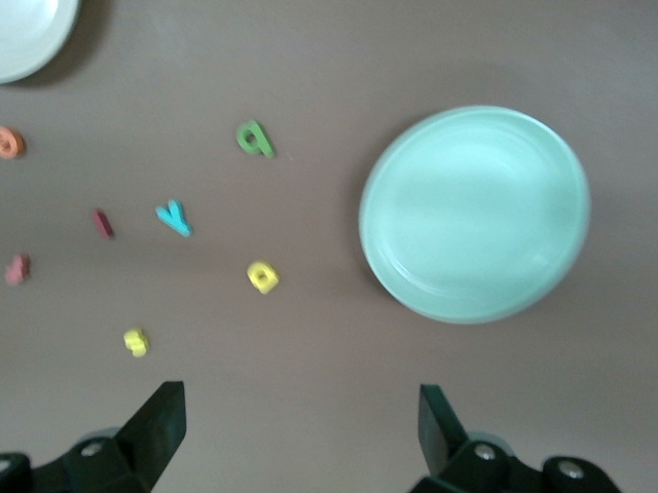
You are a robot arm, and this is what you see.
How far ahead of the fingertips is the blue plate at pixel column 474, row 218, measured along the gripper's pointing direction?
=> 21.7 centimeters
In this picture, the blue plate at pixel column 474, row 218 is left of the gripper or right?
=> right
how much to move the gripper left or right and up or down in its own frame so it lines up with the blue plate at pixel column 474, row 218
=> 14.7 centimeters right, 6.3 centimeters up
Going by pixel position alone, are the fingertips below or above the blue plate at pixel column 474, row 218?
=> below
